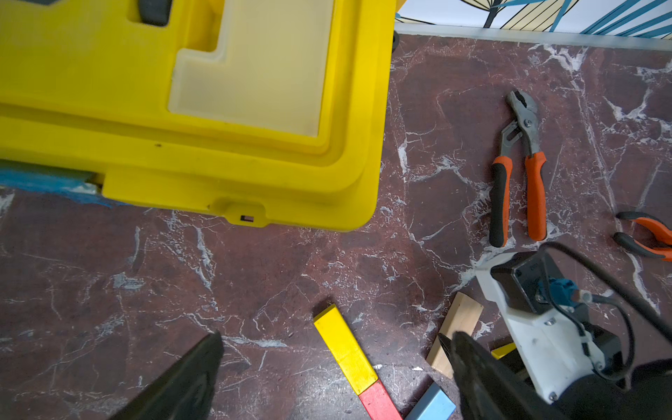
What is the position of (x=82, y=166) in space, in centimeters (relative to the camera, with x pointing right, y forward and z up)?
(-12.0, 11.1, 1.9)

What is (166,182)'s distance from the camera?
0.383ft

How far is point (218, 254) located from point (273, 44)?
0.741 feet

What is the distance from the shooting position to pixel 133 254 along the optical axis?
0.855 ft

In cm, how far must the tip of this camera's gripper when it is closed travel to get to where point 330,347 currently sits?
19.2

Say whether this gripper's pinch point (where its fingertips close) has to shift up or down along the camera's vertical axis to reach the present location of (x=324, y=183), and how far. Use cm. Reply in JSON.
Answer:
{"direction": "up", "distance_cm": 6.2}

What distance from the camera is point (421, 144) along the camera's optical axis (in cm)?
31.1

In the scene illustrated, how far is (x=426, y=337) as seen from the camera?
0.956ft

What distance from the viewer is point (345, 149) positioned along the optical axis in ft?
0.36

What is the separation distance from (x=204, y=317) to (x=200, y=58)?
0.826 ft

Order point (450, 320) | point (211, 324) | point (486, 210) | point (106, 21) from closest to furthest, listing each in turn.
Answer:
1. point (106, 21)
2. point (211, 324)
3. point (450, 320)
4. point (486, 210)

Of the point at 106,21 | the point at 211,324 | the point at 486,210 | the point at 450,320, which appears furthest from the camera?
the point at 486,210

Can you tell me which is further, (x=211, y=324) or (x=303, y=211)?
(x=211, y=324)

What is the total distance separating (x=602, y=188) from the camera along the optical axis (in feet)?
1.11

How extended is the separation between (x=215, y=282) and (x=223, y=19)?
0.24 m

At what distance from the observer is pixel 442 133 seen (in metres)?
0.32

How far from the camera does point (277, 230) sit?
281mm

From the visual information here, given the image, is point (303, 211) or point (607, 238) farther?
point (607, 238)

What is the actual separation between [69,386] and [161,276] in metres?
0.13

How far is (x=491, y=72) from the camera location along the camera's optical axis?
0.33 meters

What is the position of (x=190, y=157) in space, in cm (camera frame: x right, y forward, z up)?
(-6.3, 10.2, 2.1)

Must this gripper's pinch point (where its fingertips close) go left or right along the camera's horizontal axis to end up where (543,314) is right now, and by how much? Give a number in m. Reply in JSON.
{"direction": "right", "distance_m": 0.140}

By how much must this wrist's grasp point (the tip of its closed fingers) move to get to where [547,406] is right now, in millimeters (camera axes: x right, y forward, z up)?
(55, -35, 3)

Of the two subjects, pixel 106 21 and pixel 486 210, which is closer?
pixel 106 21

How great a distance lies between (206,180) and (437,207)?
27.6 centimetres

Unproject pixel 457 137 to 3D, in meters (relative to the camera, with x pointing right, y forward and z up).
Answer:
(0.165, 0.317, 0.090)

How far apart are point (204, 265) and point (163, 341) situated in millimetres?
86
